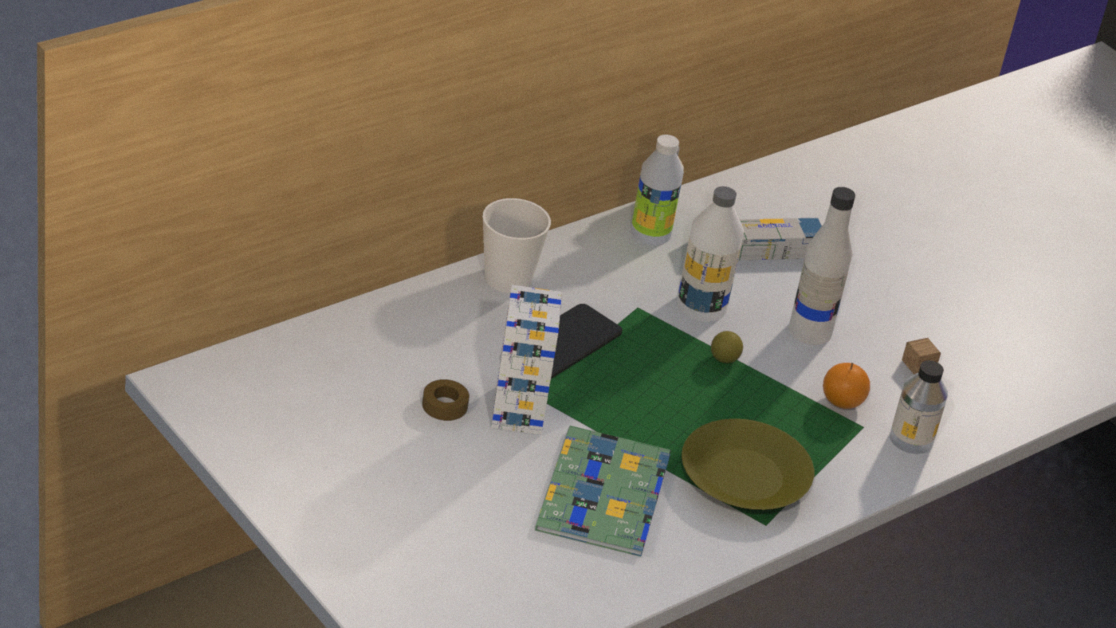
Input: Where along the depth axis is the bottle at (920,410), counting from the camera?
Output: ~3.12 m
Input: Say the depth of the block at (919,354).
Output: ~3.27 m
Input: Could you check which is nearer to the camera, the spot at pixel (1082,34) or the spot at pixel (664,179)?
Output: The spot at pixel (664,179)
